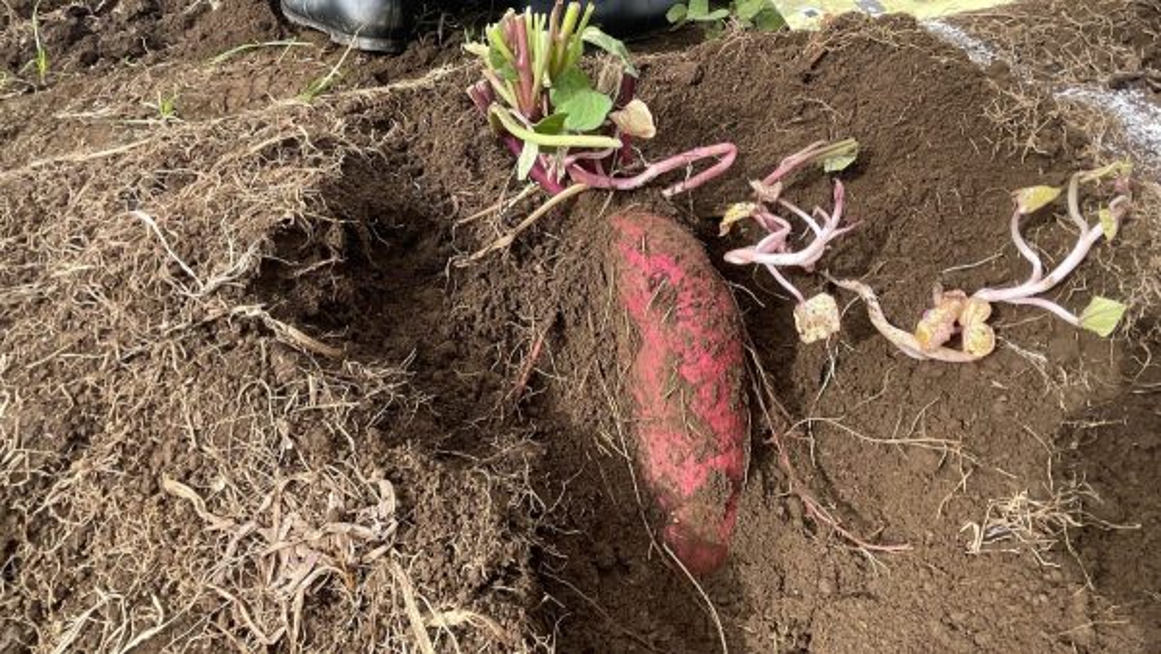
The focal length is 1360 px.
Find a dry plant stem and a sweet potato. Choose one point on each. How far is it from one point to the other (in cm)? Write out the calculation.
Dry plant stem: pixel (900, 333), depth ≈ 85.0 cm
Sweet potato: pixel (684, 386), depth ≈ 83.1 cm
Offset across the image ≈ 14.1 cm
Depth offset = 85.0 − 83.1 = 1.9 cm
Total distance = √(offset across the image² + depth offset²) = √(14.1² + 1.9²) = 14.2 cm
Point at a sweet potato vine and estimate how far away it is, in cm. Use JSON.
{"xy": [1028, 291], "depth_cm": 84.4}
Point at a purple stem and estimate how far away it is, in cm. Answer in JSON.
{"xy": [662, 169], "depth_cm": 86.3}
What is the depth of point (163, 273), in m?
0.783
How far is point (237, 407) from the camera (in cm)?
74.9
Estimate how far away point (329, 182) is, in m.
0.845
